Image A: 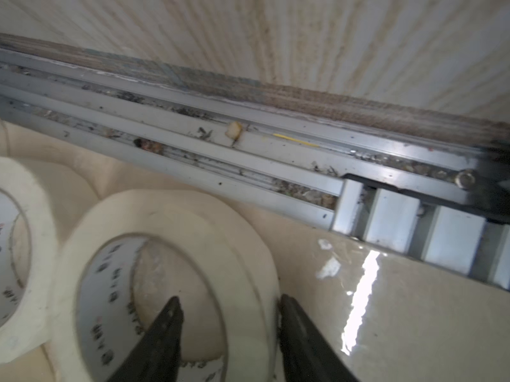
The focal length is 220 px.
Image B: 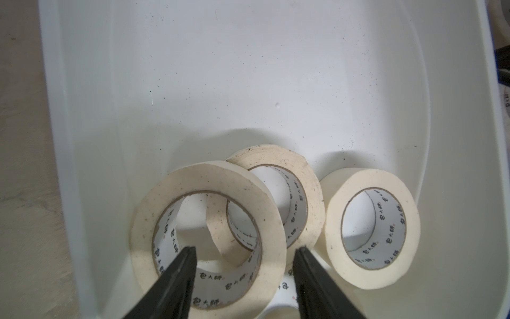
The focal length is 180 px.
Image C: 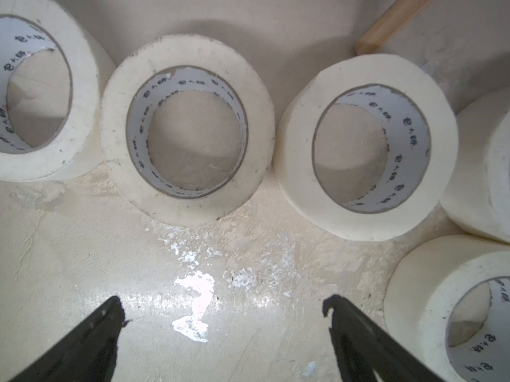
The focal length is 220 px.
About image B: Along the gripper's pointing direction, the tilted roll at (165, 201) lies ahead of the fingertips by 0.036 meters.
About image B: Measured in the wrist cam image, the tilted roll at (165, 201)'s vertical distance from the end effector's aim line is 0.004 meters up.
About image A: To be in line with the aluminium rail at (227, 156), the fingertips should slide 0.004 meters left.
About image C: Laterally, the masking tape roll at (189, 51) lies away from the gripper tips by 0.025 meters left.
